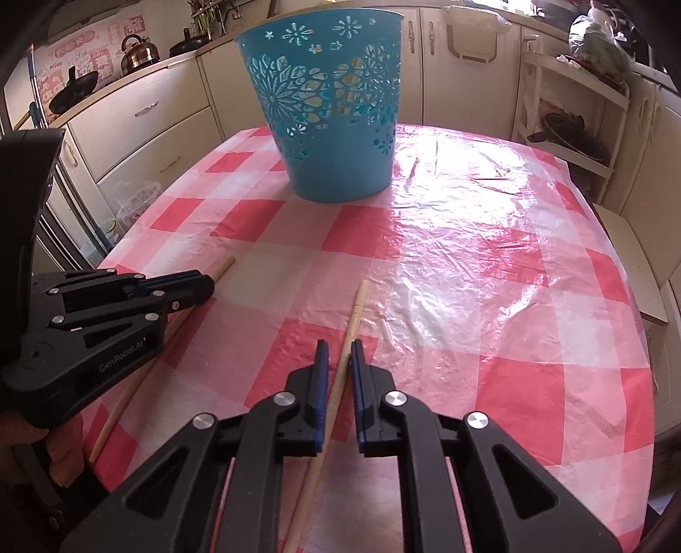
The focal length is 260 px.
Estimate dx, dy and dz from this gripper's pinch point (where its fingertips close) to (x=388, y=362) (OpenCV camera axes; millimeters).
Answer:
(23, 3, -3)

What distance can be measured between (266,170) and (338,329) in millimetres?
225

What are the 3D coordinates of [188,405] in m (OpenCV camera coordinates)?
(-0.086, 0.068, 0.118)

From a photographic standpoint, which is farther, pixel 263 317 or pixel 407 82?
pixel 407 82

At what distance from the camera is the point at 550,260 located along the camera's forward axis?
0.490ft

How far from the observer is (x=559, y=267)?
144 millimetres

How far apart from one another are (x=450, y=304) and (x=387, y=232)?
7.3 cm

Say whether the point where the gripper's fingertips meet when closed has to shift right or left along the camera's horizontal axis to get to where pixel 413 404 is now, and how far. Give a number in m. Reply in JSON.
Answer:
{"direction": "right", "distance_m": 0.021}

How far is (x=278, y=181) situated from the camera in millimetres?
258

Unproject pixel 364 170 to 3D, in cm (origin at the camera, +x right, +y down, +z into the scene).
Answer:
(1.9, -9.2, 19.8)

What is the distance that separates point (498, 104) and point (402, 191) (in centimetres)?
91.5

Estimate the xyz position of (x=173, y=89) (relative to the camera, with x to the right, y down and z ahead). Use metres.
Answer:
(-0.832, -0.966, 0.816)

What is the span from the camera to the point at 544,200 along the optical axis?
0.638 ft

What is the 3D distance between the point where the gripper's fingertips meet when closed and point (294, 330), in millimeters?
33

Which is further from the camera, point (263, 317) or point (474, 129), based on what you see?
point (474, 129)

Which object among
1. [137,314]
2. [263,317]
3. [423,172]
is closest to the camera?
[137,314]

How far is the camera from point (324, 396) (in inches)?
3.28

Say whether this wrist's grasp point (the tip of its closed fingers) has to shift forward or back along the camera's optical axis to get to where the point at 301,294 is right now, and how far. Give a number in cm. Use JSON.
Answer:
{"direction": "forward", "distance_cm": 3.2}

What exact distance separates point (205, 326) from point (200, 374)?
0.112 ft

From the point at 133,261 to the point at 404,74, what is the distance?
3.429ft

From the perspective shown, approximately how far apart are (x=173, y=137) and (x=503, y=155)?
54.32 inches

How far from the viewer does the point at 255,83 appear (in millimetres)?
147

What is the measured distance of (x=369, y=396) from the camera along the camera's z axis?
0.080 meters

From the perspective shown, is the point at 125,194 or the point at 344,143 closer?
the point at 344,143

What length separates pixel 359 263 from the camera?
0.564 feet

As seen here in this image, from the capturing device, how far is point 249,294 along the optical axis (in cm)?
16.6

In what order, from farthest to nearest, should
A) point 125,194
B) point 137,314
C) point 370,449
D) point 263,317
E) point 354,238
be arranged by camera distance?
point 125,194, point 354,238, point 263,317, point 137,314, point 370,449
